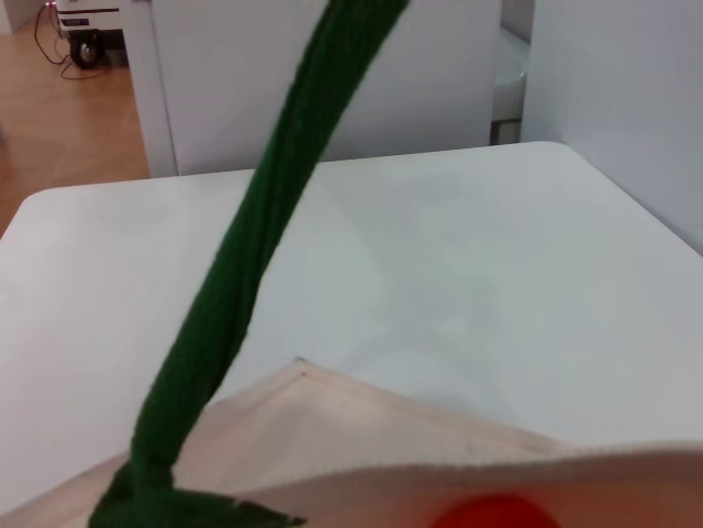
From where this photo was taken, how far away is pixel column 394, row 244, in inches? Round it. About 22 inches
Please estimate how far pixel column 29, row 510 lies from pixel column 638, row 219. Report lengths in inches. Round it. About 19 inches
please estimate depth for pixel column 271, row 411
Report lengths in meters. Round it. About 0.38 meters
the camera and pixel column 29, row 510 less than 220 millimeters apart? No
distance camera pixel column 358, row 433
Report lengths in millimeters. About 366 millimeters
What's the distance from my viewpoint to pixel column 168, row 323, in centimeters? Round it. About 47 centimeters
